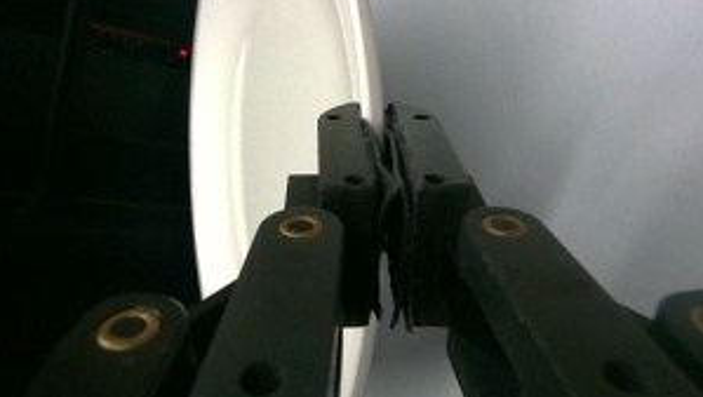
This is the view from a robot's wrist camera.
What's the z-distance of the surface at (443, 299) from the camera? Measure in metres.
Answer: 0.093
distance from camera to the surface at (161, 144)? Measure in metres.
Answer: 1.426
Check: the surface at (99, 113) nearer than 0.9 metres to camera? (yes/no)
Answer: no
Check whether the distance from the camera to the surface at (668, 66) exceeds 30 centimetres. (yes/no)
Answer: no
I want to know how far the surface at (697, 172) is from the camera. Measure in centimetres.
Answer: 11.5
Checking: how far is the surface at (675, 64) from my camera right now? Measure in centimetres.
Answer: 12.1
